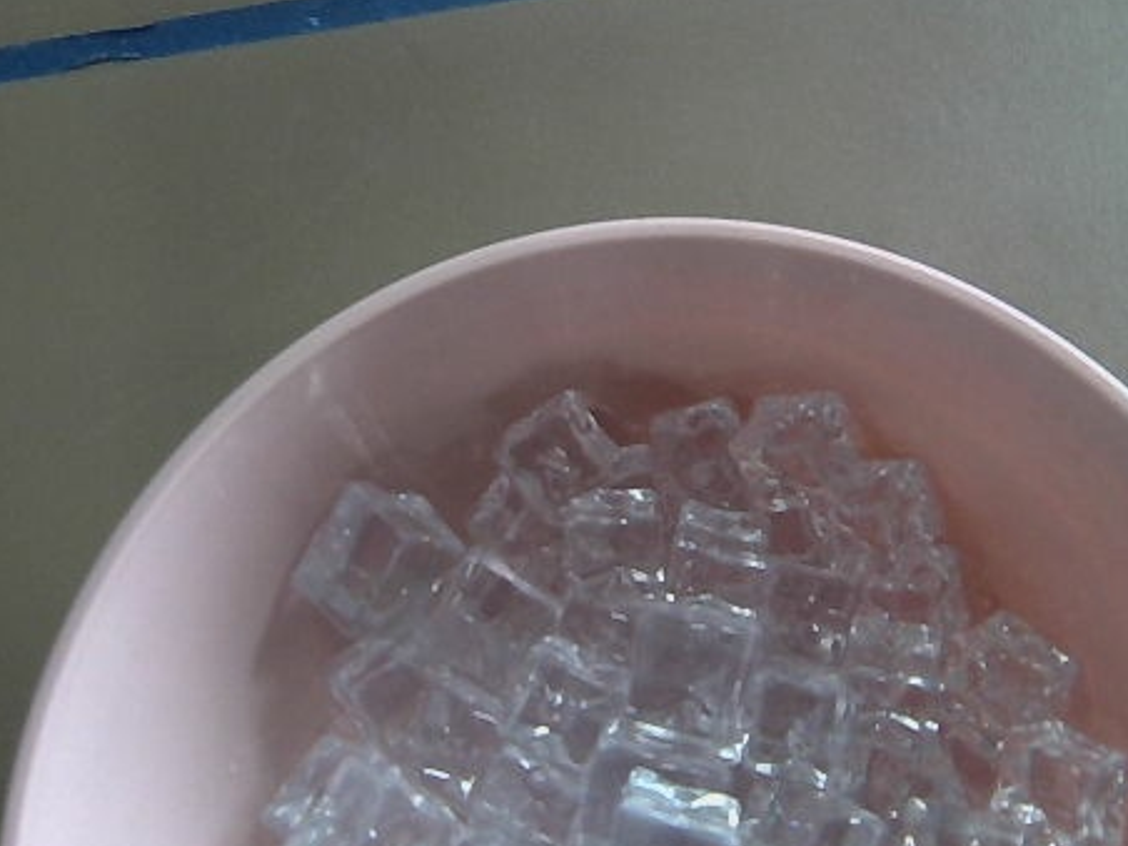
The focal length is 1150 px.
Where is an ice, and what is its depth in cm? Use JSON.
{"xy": [375, 560], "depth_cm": 23.4}
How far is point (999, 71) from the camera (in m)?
0.29
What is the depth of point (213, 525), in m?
0.20
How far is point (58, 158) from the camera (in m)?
0.30
